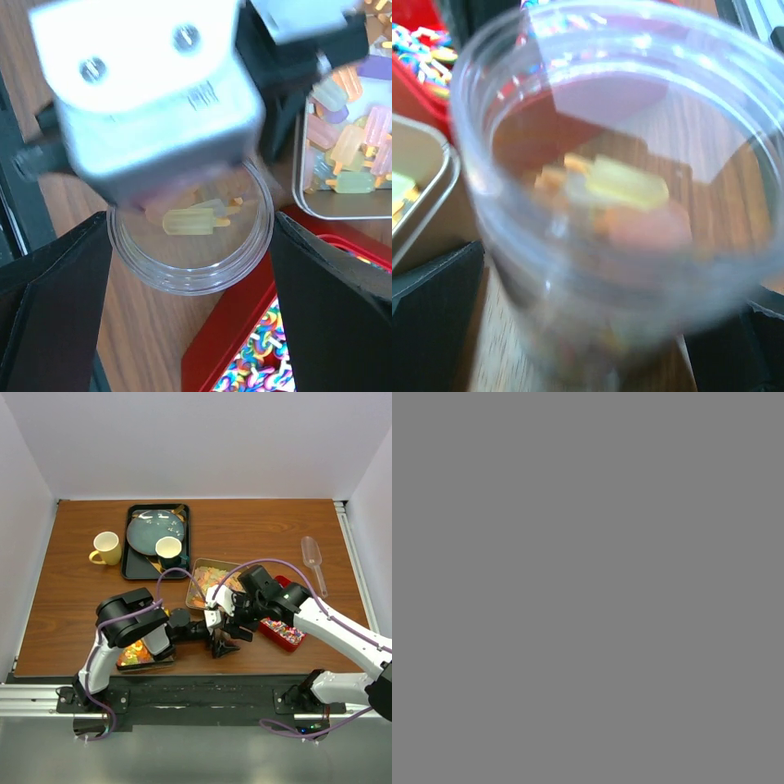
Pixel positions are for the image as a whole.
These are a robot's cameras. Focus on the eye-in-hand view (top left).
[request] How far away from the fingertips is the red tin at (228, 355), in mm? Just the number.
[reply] 134
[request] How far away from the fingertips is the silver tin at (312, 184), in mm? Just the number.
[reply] 137
